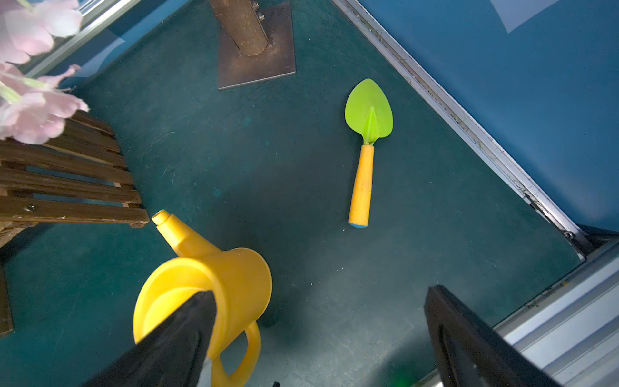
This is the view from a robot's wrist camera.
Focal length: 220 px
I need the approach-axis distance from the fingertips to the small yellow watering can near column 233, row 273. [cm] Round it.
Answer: roughly 10 cm
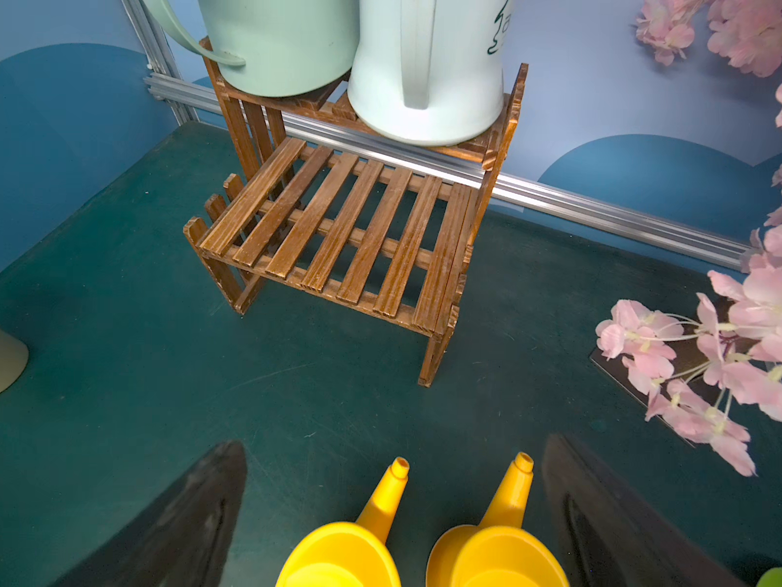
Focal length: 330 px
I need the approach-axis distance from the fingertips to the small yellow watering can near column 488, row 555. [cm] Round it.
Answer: roughly 8 cm
